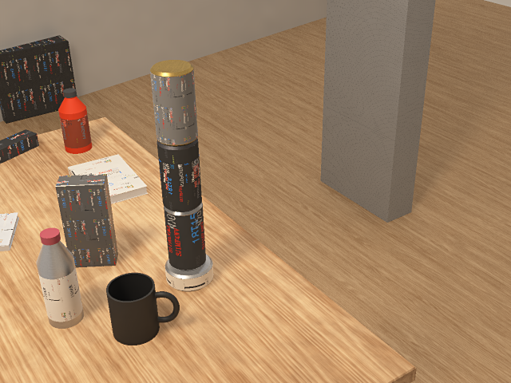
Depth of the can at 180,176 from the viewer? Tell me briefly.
From where the picture was taken, the can at 180,176 is about 111.0 centimeters away.

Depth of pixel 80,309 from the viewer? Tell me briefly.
From where the picture was taken, pixel 80,309 is about 114.5 centimeters away.

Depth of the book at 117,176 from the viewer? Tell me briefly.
From where the picture was taken, the book at 117,176 is about 154.4 centimeters away.

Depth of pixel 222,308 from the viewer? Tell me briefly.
From where the picture was taken, pixel 222,308 is about 117.6 centimeters away.

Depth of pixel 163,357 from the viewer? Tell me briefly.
From where the picture was taken, pixel 163,357 is about 107.7 centimeters away.

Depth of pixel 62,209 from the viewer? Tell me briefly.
From where the picture was taken, pixel 62,209 is about 121.9 centimeters away.

